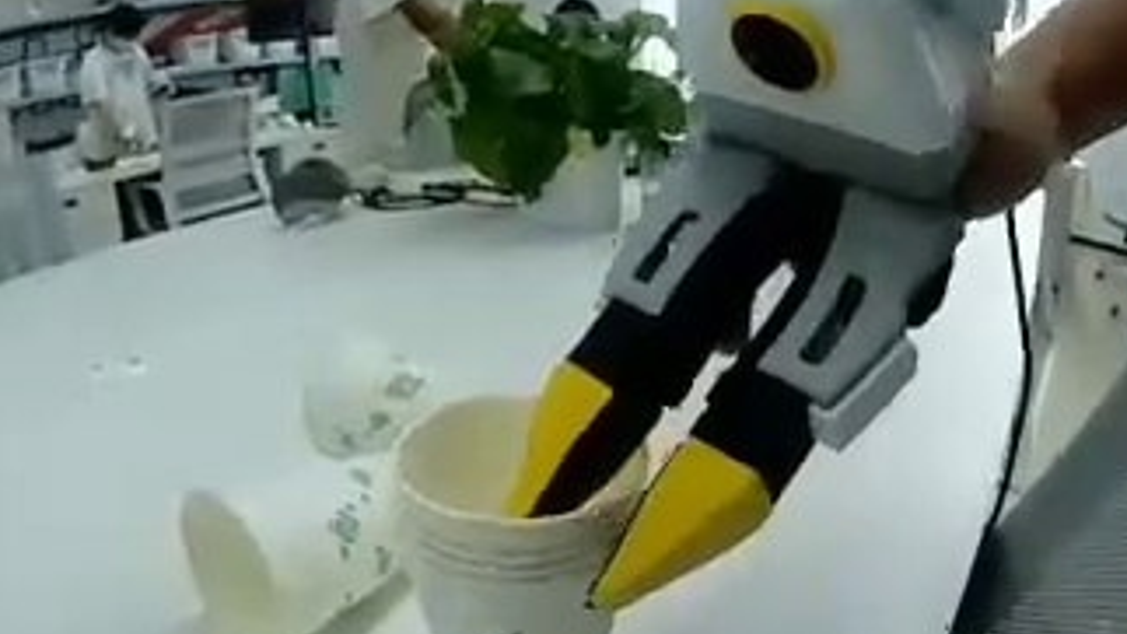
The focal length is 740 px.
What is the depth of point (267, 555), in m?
0.25
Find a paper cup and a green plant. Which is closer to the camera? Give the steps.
Paper cup: at (292, 548), depth ≈ 25.8 cm
Green plant: at (526, 89), depth ≈ 77.2 cm
Comparison: 25.8 < 77.2
Closer to the camera: paper cup
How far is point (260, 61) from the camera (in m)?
4.87
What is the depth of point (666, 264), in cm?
19.6
